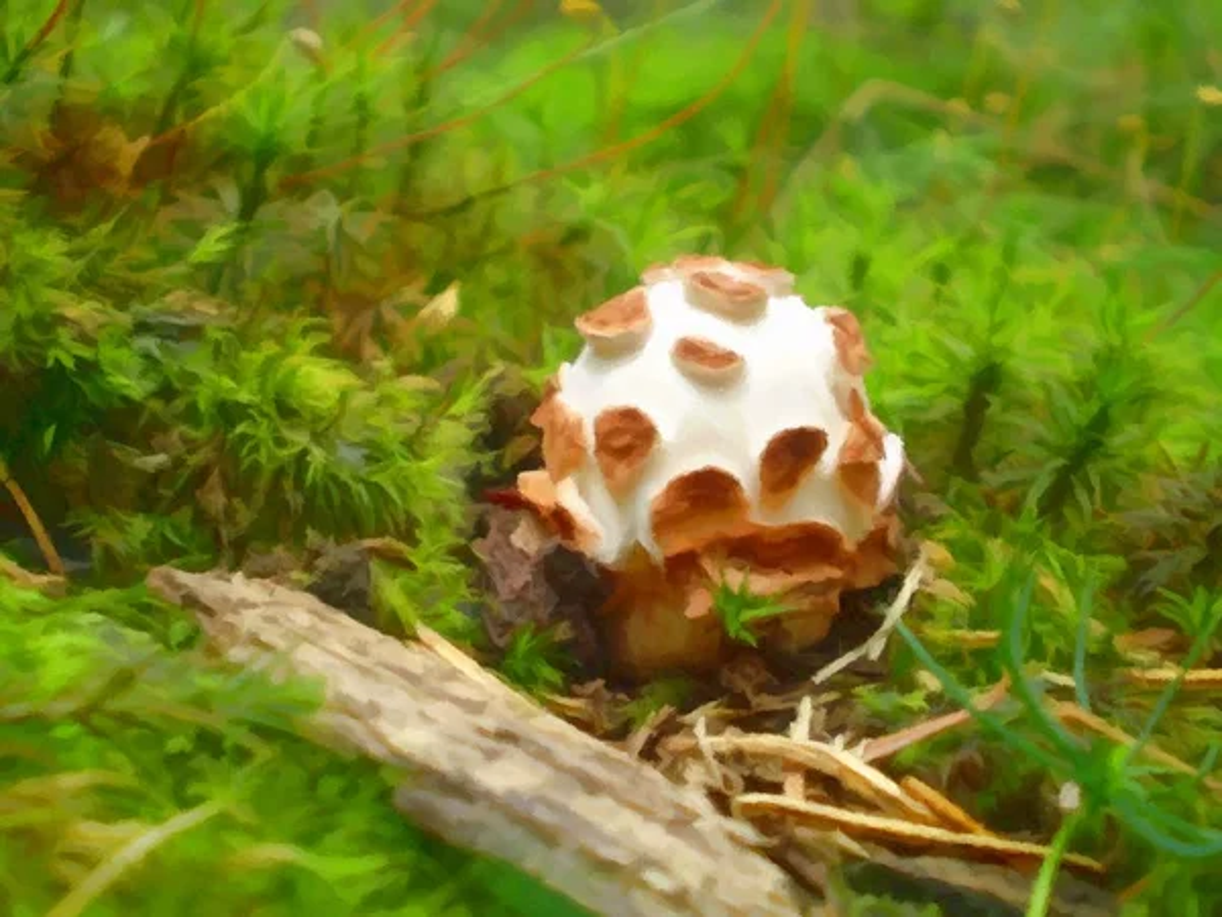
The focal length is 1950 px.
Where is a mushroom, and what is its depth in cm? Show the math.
Pixel: (717, 459)
Edge pixels: (705, 255), (721, 659)
Size in pixels = √((721 − 705)² + (659 − 255)²) = 404 px
Actual size ≈ 5.2 cm
Depth = focal length × actual size / size in pixels = 1950 × 5.2 / 404 = 25.1 cm
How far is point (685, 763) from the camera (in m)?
0.238
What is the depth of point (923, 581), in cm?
26.3
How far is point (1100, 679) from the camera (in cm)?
24.4
